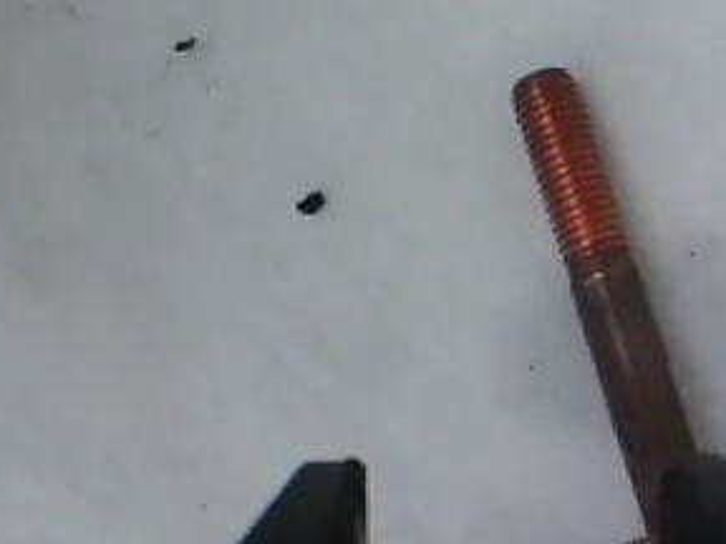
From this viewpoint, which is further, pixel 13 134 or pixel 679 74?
pixel 13 134

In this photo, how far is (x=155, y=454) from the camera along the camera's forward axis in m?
0.185

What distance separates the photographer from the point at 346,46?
0.580ft

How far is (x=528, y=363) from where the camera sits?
0.552 ft

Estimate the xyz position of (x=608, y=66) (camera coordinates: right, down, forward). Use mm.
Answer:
(34, -28, 166)

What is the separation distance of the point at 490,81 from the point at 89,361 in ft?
0.237

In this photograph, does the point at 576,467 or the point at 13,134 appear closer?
the point at 576,467

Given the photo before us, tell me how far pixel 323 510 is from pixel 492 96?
0.082 metres

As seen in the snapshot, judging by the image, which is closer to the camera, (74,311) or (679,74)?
(679,74)

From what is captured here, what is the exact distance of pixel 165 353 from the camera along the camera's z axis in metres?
0.185

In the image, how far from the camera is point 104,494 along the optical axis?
0.187 meters

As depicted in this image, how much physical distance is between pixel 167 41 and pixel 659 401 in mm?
89

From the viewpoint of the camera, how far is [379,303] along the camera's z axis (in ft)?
0.574

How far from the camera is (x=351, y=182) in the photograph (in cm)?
17.6

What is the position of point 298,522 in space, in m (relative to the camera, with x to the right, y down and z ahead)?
(-0.005, 0.021, 0.104)

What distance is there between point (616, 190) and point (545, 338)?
0.023 meters

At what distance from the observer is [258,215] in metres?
0.180

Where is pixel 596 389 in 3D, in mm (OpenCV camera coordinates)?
(32, 16, 166)

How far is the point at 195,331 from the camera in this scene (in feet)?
0.601

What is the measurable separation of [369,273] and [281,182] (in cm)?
1.9

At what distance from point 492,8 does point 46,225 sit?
0.244 feet
